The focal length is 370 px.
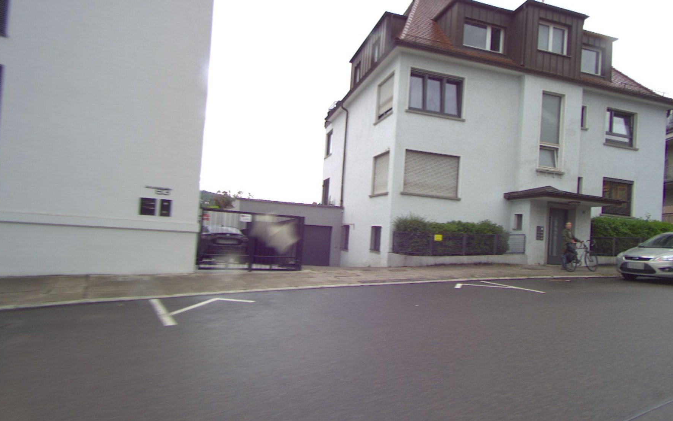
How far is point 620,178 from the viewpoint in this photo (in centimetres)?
1689

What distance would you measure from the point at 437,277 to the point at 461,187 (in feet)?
19.1

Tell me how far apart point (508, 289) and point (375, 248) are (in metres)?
6.91

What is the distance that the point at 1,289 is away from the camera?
6412 mm

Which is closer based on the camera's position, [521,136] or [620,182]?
[521,136]

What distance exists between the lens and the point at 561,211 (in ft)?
48.8

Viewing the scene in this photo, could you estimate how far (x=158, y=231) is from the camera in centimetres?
903

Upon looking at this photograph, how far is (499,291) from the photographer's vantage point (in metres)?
8.14

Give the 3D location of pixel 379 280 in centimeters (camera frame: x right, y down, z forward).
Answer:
(107, 166, 924)

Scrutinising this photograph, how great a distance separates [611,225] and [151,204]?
1737 centimetres

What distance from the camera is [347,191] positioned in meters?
19.1

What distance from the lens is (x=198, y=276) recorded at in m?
8.71

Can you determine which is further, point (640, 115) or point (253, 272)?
point (640, 115)

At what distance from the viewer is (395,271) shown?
1080 cm

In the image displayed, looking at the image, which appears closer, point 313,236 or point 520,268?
point 520,268

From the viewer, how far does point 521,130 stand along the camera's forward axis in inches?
592

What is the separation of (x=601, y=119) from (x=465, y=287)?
540 inches

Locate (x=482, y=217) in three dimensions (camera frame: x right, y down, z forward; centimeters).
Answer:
(560, 28, 1431)

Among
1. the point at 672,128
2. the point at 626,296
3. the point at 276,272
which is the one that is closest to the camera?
the point at 626,296

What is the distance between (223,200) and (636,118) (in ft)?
81.3

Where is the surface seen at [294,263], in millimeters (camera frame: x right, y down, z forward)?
(-1231, 1488, 10870)

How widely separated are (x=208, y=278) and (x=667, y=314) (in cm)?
860

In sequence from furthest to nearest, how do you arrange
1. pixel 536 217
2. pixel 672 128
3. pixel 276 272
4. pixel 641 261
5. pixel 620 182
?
pixel 672 128 > pixel 620 182 > pixel 536 217 > pixel 641 261 > pixel 276 272
